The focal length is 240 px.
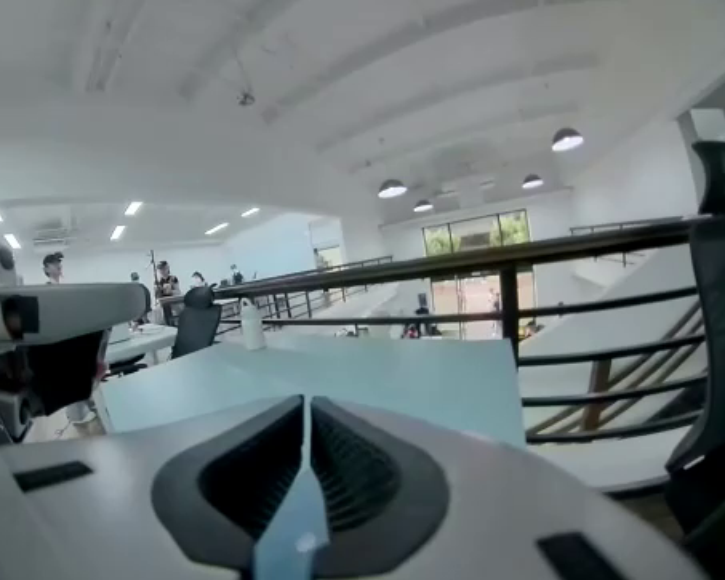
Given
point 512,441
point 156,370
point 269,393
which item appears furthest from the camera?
point 156,370

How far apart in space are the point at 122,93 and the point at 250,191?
223.2cm

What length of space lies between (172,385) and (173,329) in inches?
52.69

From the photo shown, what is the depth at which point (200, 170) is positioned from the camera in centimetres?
253.7

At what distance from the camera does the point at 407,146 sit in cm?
478.1

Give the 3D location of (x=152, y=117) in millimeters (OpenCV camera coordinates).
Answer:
(-2416, -2111, 1804)

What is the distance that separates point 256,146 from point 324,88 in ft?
4.576

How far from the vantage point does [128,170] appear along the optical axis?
1725 mm

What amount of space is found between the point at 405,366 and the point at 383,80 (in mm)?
4076

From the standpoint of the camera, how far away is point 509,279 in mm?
799

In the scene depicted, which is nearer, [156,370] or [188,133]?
[156,370]

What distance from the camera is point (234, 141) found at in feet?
9.543

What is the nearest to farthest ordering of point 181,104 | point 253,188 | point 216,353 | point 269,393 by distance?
1. point 269,393
2. point 216,353
3. point 181,104
4. point 253,188

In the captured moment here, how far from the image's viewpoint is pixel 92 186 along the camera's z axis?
1.398m

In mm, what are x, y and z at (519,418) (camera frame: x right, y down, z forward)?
(281, 221, 376)

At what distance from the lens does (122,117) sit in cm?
149.2

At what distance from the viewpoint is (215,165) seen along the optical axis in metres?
2.708

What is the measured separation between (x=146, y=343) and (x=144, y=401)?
43.90 inches

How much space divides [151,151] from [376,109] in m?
3.600

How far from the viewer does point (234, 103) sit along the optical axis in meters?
2.555

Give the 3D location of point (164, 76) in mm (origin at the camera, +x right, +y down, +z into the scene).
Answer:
(-2176, -2546, 1605)

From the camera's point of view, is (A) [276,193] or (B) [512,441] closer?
(B) [512,441]

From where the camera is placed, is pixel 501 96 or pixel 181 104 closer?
pixel 181 104
